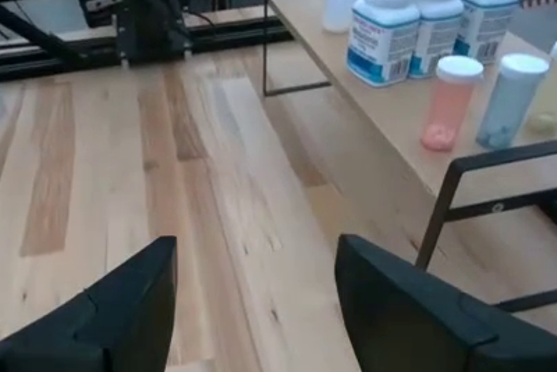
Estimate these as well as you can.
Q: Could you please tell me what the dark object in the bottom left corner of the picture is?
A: It is a black gripper finger.
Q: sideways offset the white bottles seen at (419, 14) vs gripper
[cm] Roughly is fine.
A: 16 cm to the right or so.
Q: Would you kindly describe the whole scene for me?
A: The view looks past two black gripper fingers towards a floor of wooden planks. On the right, a table with a black metal frame holds several containers, including white ones with blue labels and translucent ones with white caps. Some black equipment stands in the background at the upper left.
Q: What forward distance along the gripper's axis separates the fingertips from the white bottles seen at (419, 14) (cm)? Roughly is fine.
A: Estimated 30 cm.
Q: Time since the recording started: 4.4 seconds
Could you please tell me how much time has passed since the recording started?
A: 4.4 seconds have passed since the recording started.
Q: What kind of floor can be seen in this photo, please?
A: A light wood plank floor.
